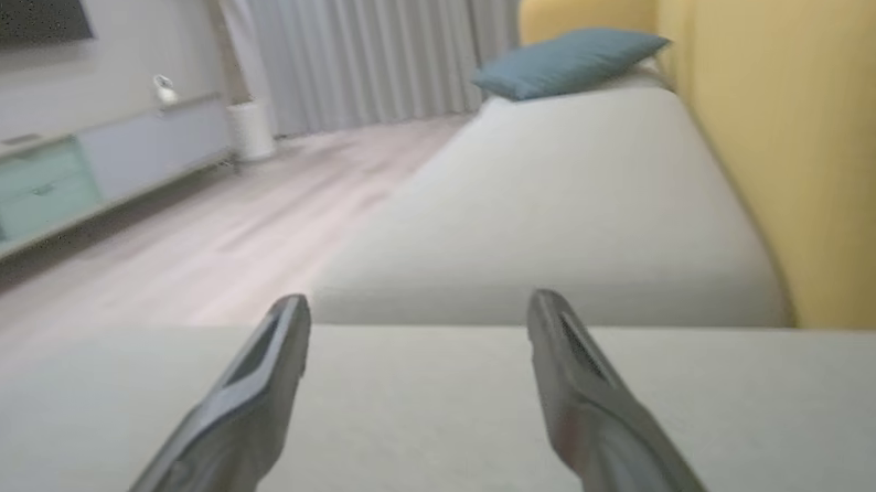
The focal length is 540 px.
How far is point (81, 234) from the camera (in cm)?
269.3
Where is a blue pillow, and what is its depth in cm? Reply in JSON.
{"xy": [566, 64], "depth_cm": 158.1}
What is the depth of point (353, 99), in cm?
406.4
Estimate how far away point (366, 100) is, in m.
4.04
